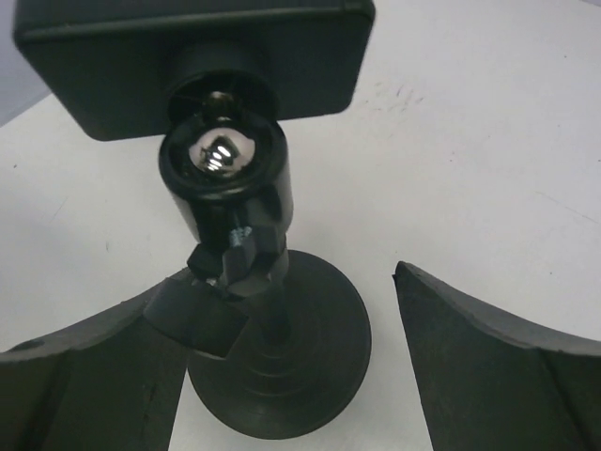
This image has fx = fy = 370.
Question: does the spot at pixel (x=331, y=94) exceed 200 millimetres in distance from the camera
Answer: No.

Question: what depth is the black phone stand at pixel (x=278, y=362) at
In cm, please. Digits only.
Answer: 20.6

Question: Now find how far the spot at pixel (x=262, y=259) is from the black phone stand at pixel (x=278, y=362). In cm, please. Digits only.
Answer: 14.3

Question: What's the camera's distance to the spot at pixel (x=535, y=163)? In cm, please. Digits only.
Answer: 28.3

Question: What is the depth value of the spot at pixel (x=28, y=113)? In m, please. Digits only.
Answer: 0.327

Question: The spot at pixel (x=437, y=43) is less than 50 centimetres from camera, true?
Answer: Yes.

